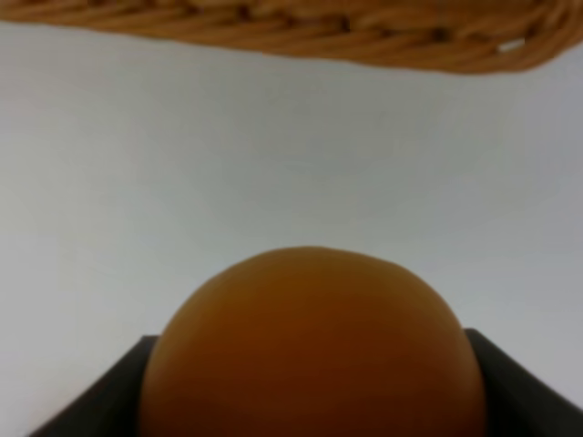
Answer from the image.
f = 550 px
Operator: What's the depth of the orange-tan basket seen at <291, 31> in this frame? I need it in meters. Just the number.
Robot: 0.156
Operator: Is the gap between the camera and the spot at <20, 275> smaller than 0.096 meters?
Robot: no
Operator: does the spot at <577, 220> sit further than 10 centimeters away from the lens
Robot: yes
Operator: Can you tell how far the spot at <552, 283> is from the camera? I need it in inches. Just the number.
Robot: 9.4
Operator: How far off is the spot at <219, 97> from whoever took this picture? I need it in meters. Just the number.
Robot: 0.226
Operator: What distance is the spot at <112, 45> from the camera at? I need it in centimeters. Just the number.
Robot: 22.3
